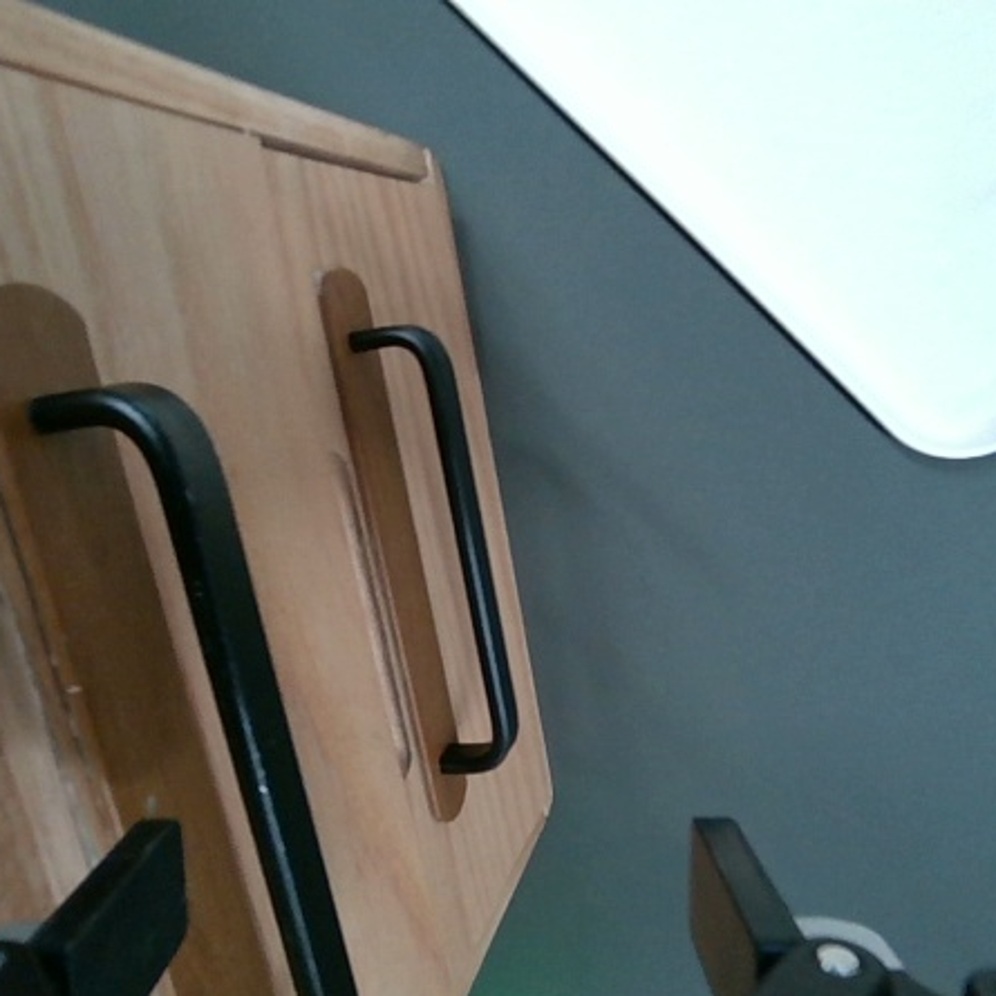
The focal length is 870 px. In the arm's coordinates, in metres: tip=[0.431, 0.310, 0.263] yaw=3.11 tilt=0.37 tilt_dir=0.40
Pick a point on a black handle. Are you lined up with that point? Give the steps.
Black handle: at (464, 759)
Going straight down, the gripper lands at: (663, 489)
Offset right in the picture ≈ -0.054 m
Offset up in the picture ≈ -0.079 m
Picture right, in the arm's axes = (cos(yaw), sin(yaw)) = (cos(3.11), sin(3.11)) = (-1.000, 0.032)
Picture up, in the arm's axes = (-sin(yaw), cos(yaw)) = (-0.032, -1.000)
Move = offset right × picture right + offset up × picture up = -0.054 × (-1.000, 0.032) + (-0.079) × (-0.032, -1.000) = (0.057, 0.077) m
Target = tip + move = (0.431, 0.310) + (0.057, 0.077) = (0.488, 0.387) m
Distance to move = √(0.057² + 0.077²) = 0.096 m
Lined up (within 0.02 m)? 0.096 ≥ 0.02, so no
